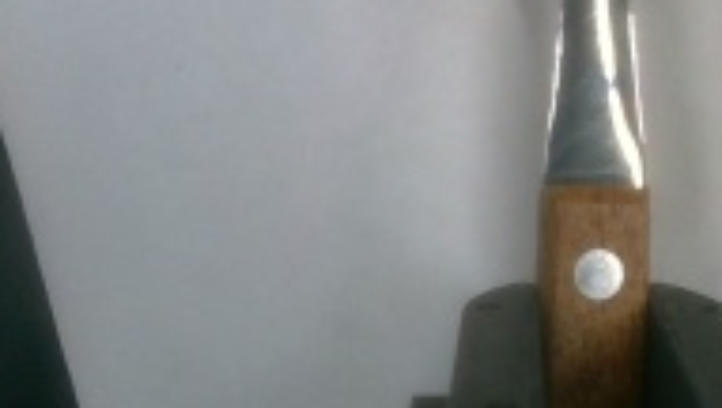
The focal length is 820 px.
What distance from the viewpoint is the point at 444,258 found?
0.408ft

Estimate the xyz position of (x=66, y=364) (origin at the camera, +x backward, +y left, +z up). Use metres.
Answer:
(-0.136, 0.045, -0.025)

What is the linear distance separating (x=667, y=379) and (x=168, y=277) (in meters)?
0.08

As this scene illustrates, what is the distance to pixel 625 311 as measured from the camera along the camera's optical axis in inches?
3.19

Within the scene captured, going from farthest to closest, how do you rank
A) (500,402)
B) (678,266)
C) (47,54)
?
(47,54)
(678,266)
(500,402)

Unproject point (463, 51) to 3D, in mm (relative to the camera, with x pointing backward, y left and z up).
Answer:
(-127, -16, 23)

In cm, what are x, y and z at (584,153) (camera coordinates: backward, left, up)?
(-8.6, -2.4, 0.6)

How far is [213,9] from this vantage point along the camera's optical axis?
134mm

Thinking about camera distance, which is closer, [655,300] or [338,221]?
[655,300]

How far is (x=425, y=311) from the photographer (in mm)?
124

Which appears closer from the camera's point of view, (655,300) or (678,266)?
(655,300)

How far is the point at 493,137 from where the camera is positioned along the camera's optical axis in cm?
12.4

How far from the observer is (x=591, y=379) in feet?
0.27

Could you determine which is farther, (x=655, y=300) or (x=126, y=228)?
(x=126, y=228)

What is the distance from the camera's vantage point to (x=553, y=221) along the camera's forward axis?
0.08 metres

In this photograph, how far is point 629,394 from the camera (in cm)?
8.1

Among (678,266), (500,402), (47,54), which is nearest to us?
(500,402)

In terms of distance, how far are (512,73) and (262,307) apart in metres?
0.05

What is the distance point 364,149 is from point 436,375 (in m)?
0.04

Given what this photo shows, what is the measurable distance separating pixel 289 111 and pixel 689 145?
61 mm

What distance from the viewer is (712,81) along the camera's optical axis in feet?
0.39

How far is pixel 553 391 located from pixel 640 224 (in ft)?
0.06

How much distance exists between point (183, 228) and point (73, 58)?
0.03m
